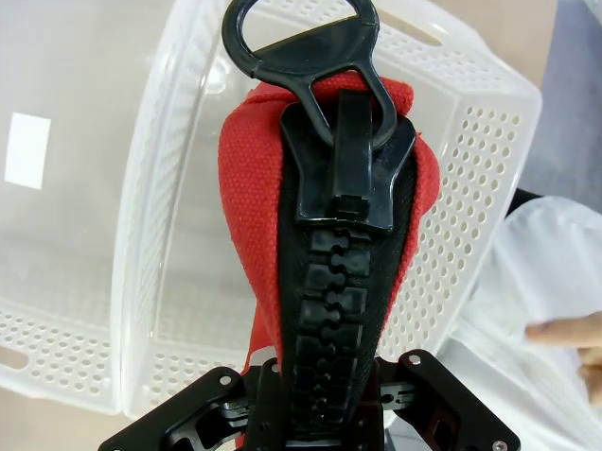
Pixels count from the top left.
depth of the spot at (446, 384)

0.091 m.

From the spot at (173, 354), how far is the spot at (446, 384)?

0.223 m.

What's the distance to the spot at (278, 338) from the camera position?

0.077 m.

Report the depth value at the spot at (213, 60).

0.197 m.

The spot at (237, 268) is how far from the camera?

0.250 m.

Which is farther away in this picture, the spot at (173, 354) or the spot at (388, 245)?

The spot at (173, 354).

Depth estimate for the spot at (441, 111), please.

0.242 m.

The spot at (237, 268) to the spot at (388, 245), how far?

0.192 m.

